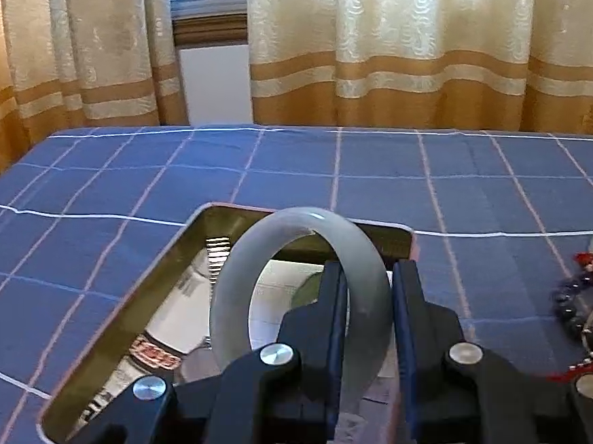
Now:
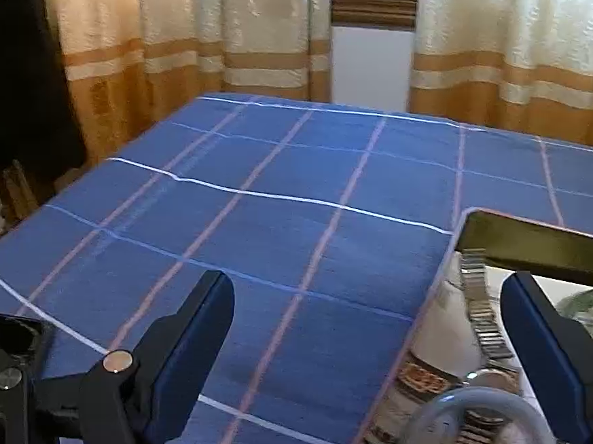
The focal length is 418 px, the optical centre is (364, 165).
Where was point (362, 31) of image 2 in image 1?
[205, 50]
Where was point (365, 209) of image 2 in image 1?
[147, 217]
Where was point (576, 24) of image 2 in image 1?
[404, 11]
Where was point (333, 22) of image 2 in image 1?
[178, 45]
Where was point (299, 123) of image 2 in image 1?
[120, 149]
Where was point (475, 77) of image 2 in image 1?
[316, 79]
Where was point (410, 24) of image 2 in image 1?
[245, 37]
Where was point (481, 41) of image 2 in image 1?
[317, 42]
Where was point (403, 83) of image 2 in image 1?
[248, 94]
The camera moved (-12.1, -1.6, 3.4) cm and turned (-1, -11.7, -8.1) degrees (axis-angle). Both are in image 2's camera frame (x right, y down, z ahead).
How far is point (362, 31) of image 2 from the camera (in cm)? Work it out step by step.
Same point in image 1: (205, 50)
Lens distortion: too large to triangulate
Estimated depth: about 83.7 cm
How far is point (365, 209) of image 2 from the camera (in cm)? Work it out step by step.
Same point in image 1: (147, 217)
Lens distortion: too large to triangulate
Estimated depth: about 32.3 cm
